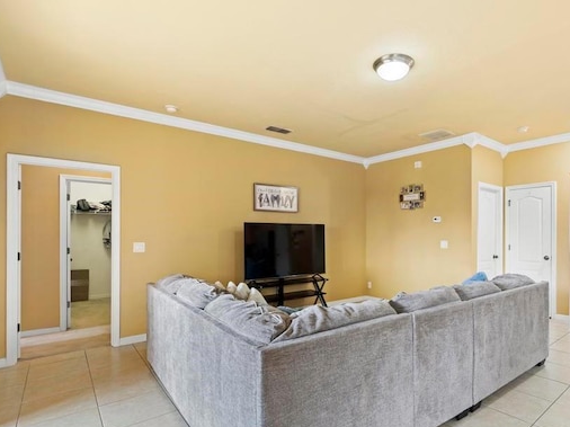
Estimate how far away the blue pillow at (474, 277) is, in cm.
325.4
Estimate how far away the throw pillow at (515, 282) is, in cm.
307.6
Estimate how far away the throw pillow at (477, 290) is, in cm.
261.3
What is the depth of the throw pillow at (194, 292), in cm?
234.6
